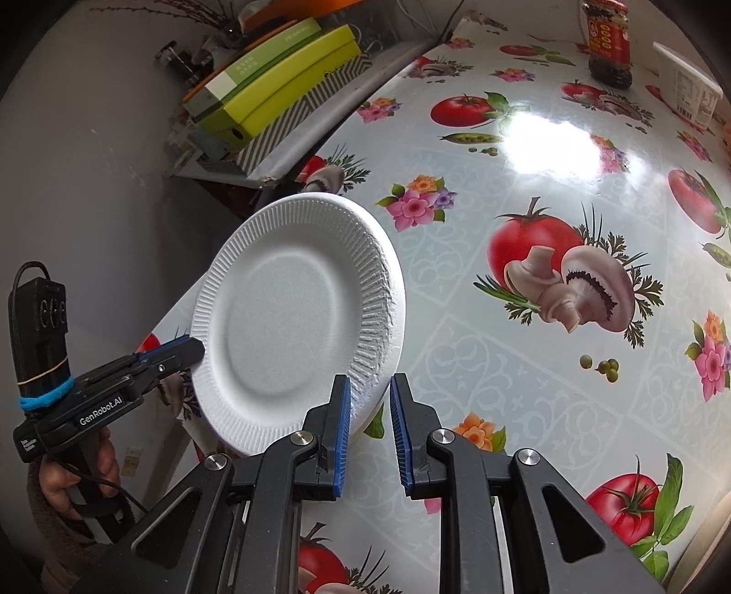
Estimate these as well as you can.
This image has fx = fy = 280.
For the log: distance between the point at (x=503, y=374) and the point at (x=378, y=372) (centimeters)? about 6.6 cm
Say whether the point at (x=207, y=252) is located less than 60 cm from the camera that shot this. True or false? false
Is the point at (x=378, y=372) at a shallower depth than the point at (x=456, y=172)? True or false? true
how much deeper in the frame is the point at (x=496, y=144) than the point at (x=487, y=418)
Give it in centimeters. about 6.0 cm
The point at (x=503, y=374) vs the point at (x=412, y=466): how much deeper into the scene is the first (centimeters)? about 6.0 cm
